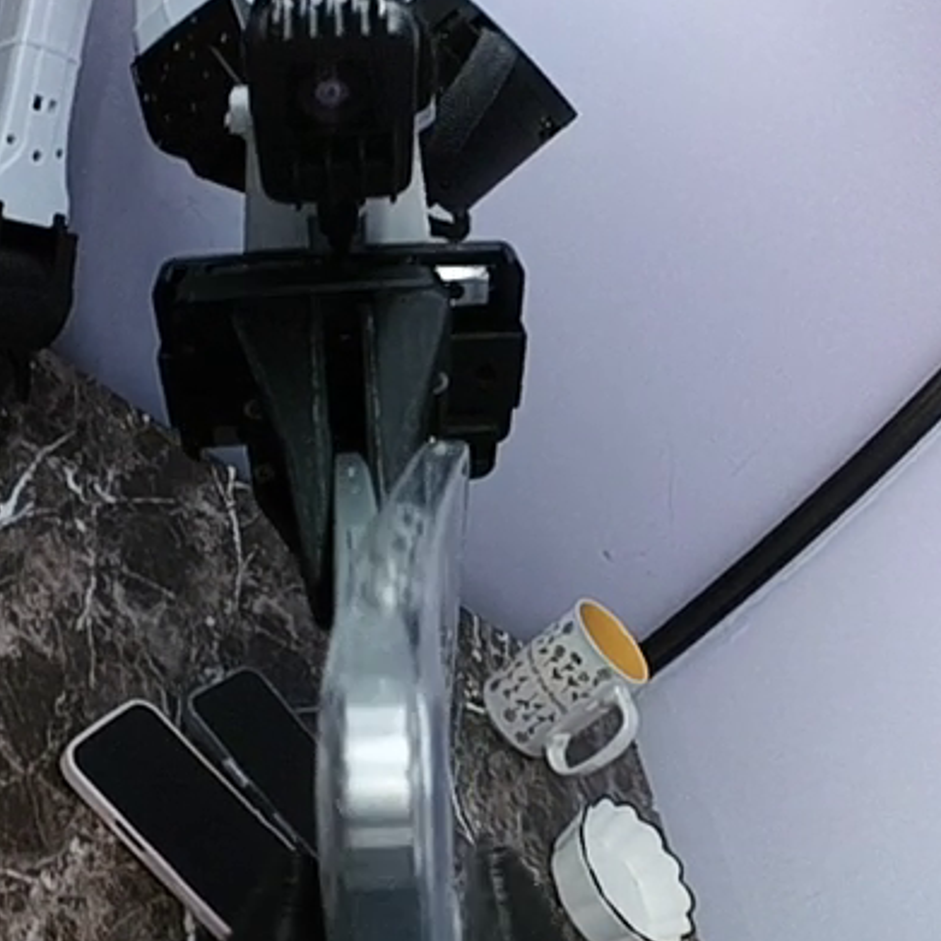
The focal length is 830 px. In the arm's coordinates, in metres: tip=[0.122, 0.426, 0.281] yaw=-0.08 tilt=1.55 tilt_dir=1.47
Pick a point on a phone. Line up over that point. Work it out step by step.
Phone: at (131, 764)
Going straight down, the gripper lands: below the image
Offset right in the image ~ 0.048 m
Offset up in the image ~ 0.211 m
Image right, in the arm's axes = (cos(yaw), sin(yaw)) = (cos(-0.08), sin(-0.08)) = (0.997, -0.080)
Image up, in the arm's axes = (-sin(yaw), cos(yaw)) = (0.080, 0.997)
Move = offset right * image right + offset up * image up = 0.048 * (0.997, -0.080) + 0.211 * (0.080, 0.997) = (0.065, 0.207) m
Target = tip + move = (0.122, 0.426) + (0.065, 0.207) = (0.187, 0.633) m
Length of the move = sqrt(0.065**2 + 0.207**2) = 0.217 m
Lined up to begin with (within 0.02 m)? 0.217 >= 0.02, so no
